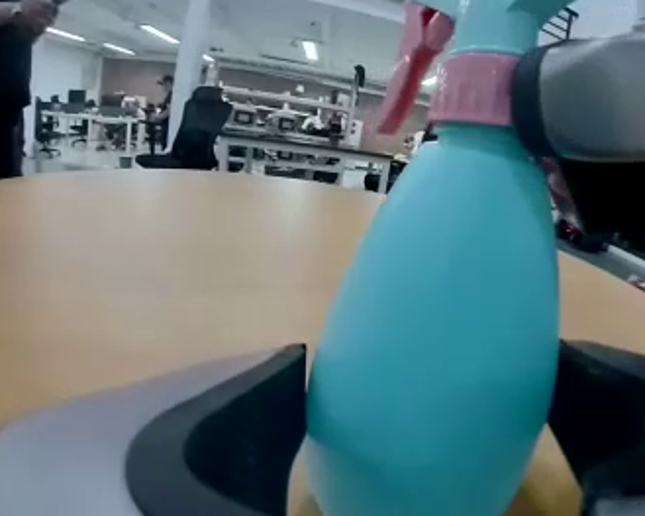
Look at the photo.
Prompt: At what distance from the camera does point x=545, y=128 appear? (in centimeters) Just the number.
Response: 4.4

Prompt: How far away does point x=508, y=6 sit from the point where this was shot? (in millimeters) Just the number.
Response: 45

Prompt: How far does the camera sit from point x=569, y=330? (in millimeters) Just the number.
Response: 207

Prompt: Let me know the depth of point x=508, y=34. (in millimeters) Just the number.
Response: 47

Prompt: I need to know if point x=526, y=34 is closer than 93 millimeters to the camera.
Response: yes

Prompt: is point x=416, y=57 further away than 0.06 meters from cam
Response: yes

